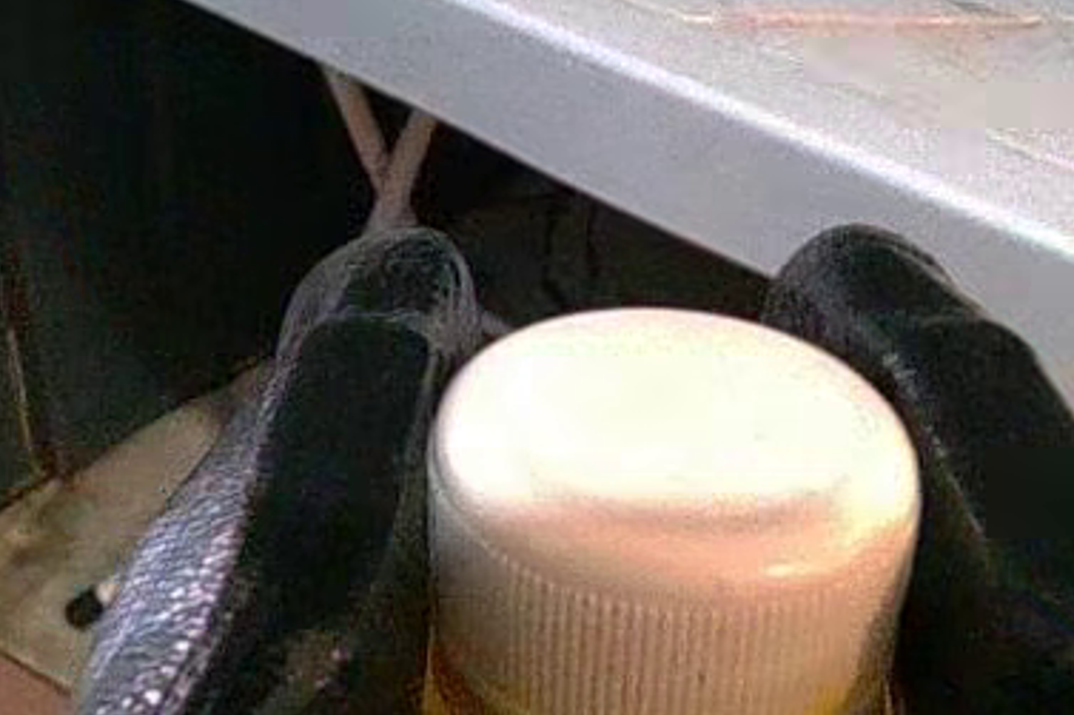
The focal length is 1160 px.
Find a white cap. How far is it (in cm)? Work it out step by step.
Location: (673, 491)
Edges: (434, 578), (904, 578)
Apparent size = 904 − 434 = 470 px
Physical size ≈ 2.6 cm
Depth = focal length × physical size ÷ apparent size = 1160 × 2.6 ÷ 470 = 6.4 cm
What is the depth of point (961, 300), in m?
0.080
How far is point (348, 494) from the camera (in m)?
0.062
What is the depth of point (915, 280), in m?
0.083
